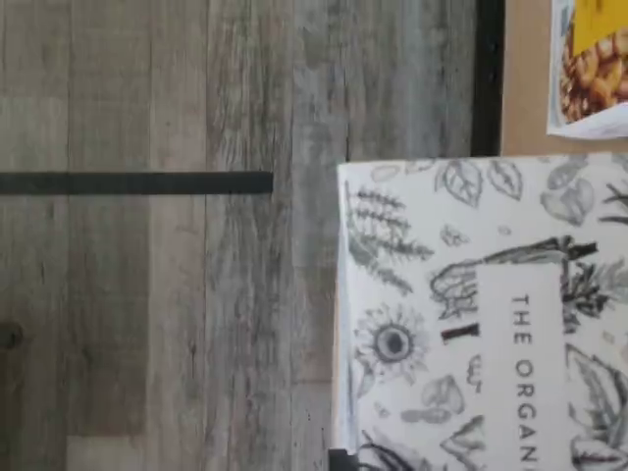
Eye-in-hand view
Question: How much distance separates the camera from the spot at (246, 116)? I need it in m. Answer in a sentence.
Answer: The distance from the camera to the spot at (246, 116) is 0.496 m.

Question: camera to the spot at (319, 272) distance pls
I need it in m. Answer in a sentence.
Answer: The distance between the lens and the spot at (319, 272) is 0.499 m.

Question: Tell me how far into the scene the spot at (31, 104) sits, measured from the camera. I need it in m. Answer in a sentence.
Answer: Relative to the camera, the spot at (31, 104) sits at a depth of 0.488 m.

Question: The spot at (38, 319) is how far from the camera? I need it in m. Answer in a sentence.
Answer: Looking through the camera, the spot at (38, 319) is about 0.487 m away.

